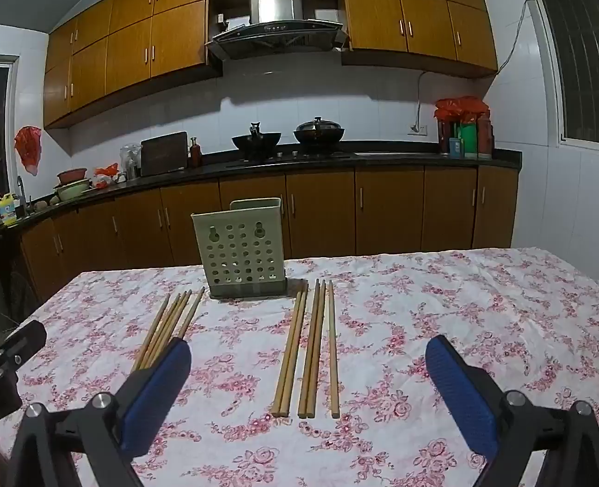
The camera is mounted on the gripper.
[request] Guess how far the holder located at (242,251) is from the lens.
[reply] 0.416 m.
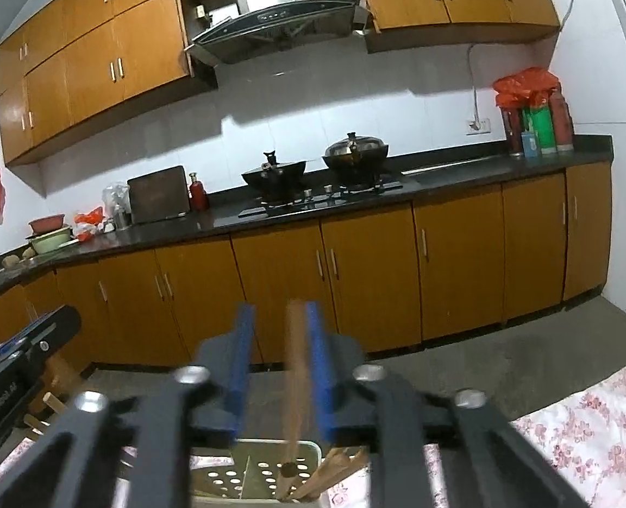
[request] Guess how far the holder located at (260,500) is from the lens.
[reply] 0.189 m.
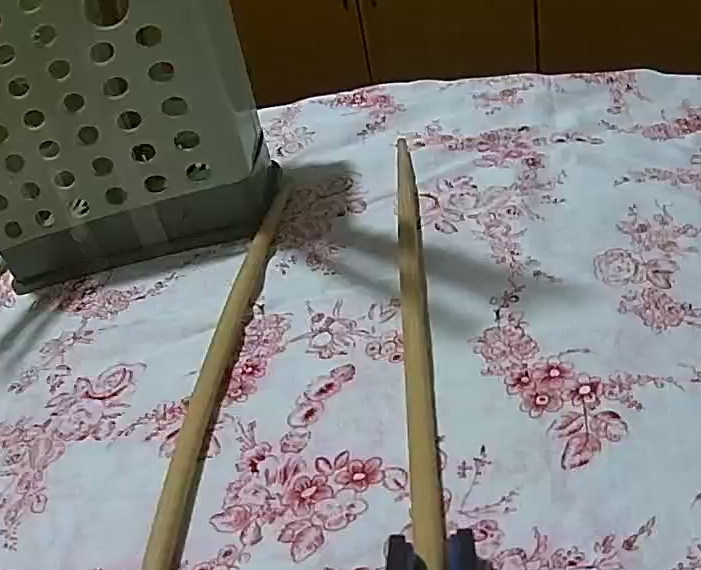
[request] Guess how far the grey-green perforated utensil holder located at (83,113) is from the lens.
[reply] 0.204 m.
